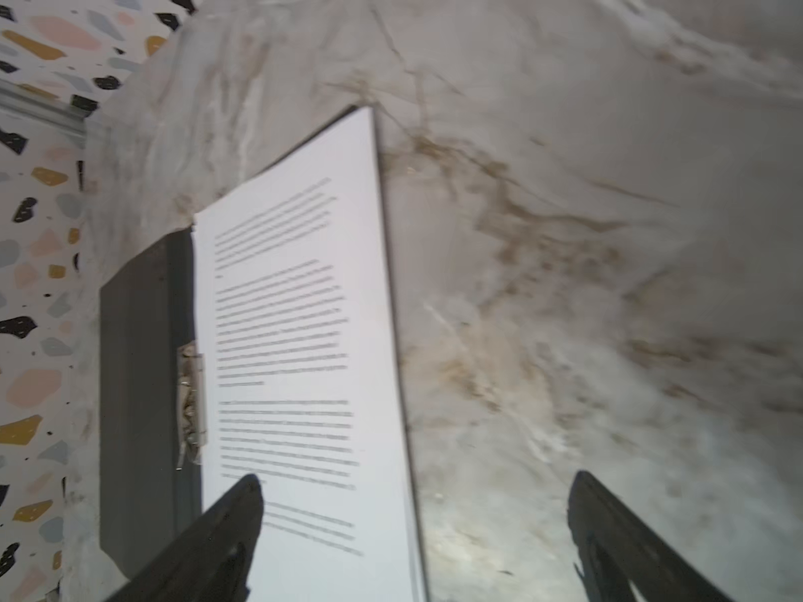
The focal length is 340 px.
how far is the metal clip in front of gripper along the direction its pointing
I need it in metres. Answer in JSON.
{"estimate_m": 0.154}
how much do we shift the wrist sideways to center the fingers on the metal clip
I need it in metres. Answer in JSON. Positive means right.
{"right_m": -0.194}
